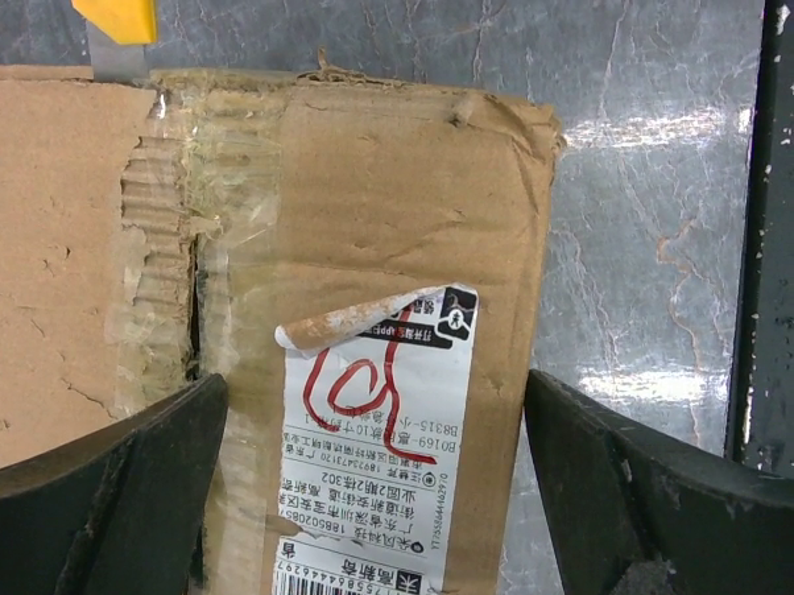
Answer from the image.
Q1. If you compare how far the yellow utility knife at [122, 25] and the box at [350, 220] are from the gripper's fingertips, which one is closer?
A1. the box

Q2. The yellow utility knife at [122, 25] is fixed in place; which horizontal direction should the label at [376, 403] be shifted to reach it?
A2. left

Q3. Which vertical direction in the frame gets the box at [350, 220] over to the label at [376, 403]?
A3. down

